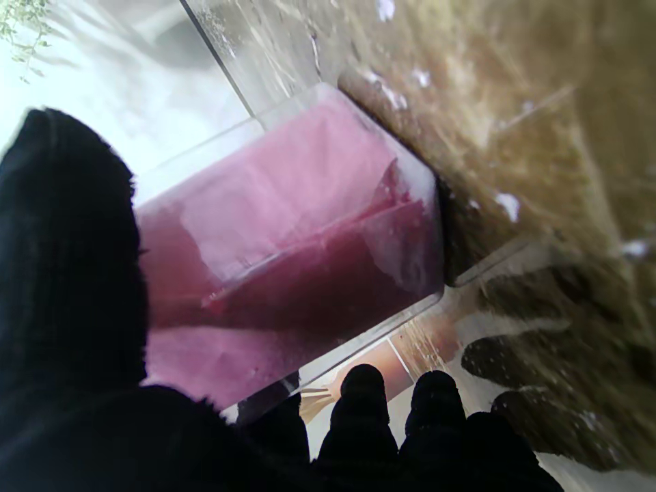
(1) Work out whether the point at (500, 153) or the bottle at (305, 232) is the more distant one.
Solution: bottle at (305, 232)
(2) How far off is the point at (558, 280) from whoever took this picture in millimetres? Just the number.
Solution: 64
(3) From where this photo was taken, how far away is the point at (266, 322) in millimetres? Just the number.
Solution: 91
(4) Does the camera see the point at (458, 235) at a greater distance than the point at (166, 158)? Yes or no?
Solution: no
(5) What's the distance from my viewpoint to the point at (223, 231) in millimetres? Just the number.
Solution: 91
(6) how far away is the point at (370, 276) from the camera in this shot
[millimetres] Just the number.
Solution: 93
